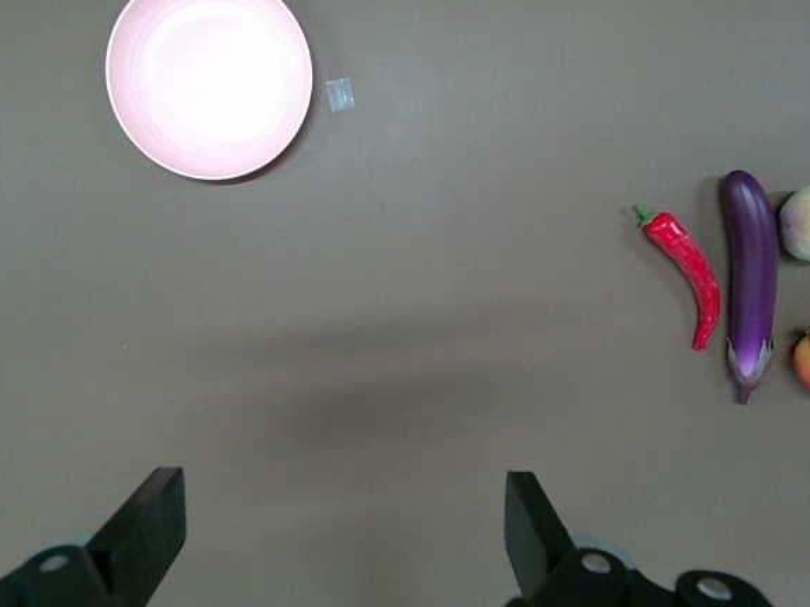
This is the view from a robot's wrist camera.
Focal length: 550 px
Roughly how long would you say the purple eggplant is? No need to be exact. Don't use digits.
nine inches
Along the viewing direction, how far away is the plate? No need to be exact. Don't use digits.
twenty-one inches
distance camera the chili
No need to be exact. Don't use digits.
twenty-two inches
